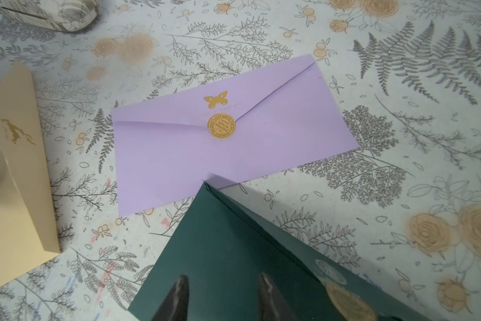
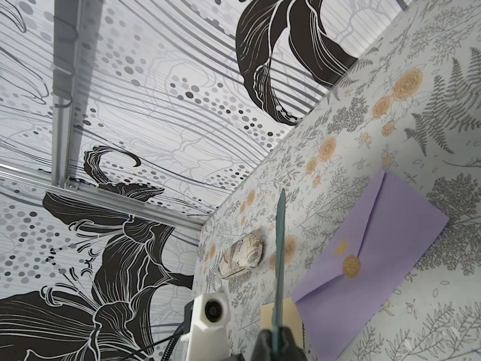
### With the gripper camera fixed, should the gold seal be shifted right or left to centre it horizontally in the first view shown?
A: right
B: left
B: left

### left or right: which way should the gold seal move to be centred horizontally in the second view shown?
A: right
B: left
B: left

